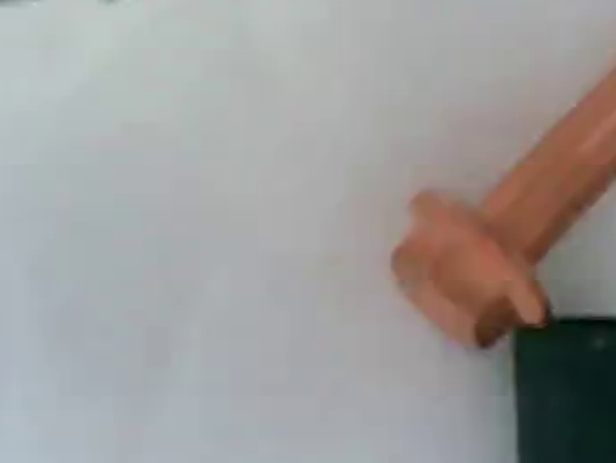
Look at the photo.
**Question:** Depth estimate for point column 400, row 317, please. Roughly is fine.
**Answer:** approx. 21 centimetres

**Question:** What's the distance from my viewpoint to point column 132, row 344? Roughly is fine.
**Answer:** approx. 21 centimetres

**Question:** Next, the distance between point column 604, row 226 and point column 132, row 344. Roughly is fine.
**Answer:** approx. 12 centimetres

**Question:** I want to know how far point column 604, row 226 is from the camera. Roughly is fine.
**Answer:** approx. 20 centimetres

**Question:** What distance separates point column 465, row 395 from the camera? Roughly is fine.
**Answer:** approx. 20 centimetres

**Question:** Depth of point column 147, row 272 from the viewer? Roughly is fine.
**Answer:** approx. 21 centimetres

